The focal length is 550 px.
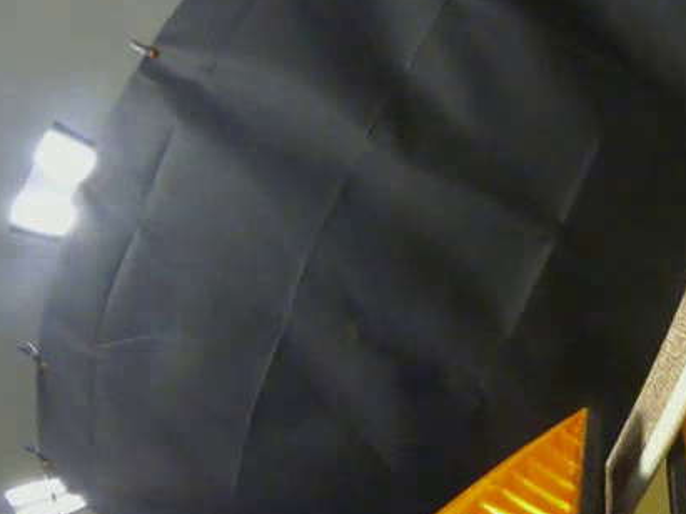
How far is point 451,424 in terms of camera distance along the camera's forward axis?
882 mm

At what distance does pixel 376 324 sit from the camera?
3.043 ft

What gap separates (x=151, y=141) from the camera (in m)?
1.130

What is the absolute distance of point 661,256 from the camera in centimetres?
76.4

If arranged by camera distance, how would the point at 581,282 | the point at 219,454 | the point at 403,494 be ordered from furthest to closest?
1. the point at 219,454
2. the point at 403,494
3. the point at 581,282

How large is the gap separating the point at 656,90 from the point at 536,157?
25.2cm

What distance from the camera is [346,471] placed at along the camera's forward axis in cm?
94.9

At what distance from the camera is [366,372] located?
0.932m

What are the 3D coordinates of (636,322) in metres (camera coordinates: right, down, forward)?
(0.455, 0.132, 0.778)

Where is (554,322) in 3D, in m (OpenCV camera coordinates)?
(0.329, 0.125, 0.822)

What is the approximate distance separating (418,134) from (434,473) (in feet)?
2.188

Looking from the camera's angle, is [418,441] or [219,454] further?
[219,454]

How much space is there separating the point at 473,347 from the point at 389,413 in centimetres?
20.2

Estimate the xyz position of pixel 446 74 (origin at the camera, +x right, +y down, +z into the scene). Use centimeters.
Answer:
(16.5, -36.2, 90.1)

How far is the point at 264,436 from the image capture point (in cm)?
100.4

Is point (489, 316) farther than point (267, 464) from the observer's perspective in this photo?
No

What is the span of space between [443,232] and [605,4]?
54.2 cm

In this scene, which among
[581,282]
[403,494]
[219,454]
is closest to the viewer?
[581,282]

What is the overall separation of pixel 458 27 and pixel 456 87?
0.136 m

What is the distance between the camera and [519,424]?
0.843 meters

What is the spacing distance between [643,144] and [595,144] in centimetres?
8.3

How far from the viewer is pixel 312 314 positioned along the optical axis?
96.9cm

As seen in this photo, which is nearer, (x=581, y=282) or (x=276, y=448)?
(x=581, y=282)
